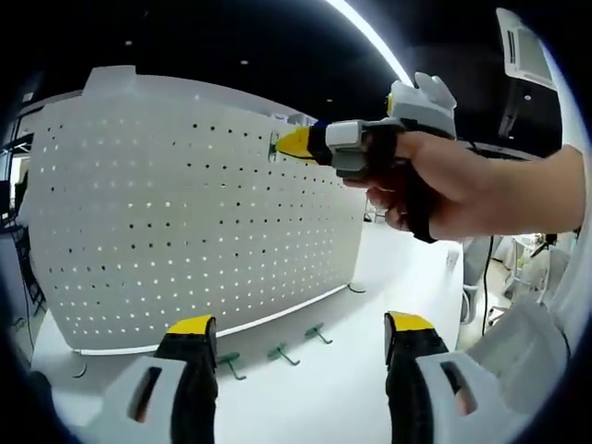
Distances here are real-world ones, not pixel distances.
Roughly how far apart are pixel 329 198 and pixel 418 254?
828 millimetres

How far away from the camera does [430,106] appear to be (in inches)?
4.78

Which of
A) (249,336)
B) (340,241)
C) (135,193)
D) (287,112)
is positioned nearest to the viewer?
(135,193)

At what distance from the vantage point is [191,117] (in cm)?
19.7

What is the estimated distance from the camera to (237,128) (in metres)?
0.245

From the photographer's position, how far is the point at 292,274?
1.260 ft

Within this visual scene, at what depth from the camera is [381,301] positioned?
1.528 ft

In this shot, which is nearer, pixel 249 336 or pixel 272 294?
pixel 249 336

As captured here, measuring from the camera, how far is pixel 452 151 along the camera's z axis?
0.100 meters

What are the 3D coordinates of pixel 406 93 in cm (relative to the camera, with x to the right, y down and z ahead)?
(10.1, -12.4, 13.1)

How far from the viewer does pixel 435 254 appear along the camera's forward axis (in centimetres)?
94.1

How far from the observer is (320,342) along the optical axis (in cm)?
31.0

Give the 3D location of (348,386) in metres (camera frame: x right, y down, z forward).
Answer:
(0.073, 0.235, 0.209)

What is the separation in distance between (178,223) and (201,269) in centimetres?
7.6

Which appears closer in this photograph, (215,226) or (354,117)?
(215,226)

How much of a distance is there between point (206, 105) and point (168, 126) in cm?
5.9

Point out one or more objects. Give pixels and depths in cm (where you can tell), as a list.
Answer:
- long strip light [370,38]
- upright white pegboard [186,222]: 22.8 cm

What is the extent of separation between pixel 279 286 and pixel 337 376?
200 millimetres
